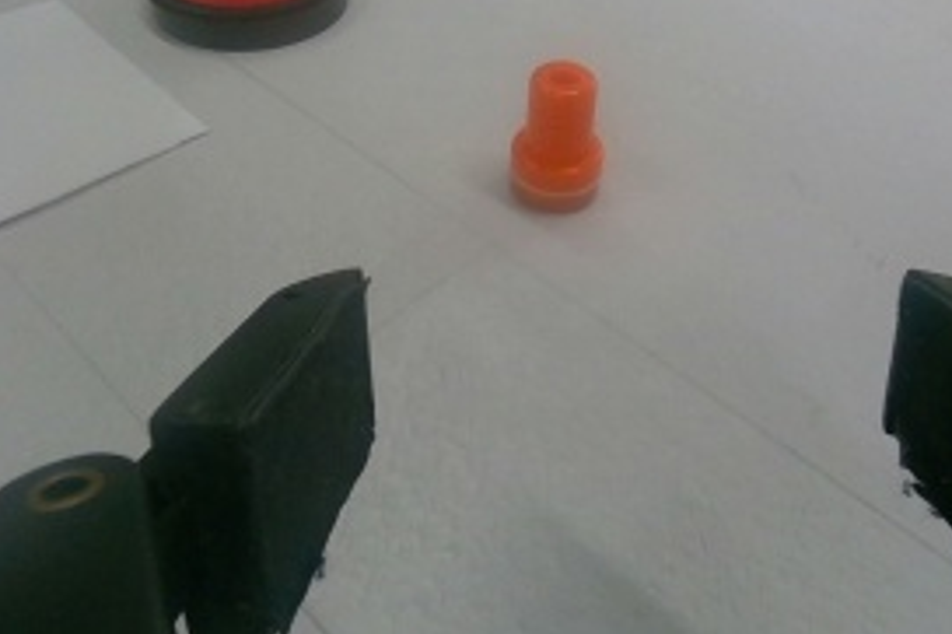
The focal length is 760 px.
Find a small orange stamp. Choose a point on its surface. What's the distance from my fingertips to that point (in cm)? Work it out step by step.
Where the fingertips would meet: at (621, 334), depth ≈ 11.2 cm
Small orange stamp: at (558, 134), depth ≈ 19.9 cm
Forward = object depth - fingertip depth = 19.9 - 11.2 = 8.7 cm
Right of the fingertips ≈ -1.0 cm
Down from the fingertips ≈ -4.6 cm
Distance = √(forward² + right² + down²) = √(8.7² + (-1.0)² + (-4.6)²) = 9.9 cm
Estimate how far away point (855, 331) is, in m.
0.194
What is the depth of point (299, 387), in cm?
7.6
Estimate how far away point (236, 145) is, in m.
0.224
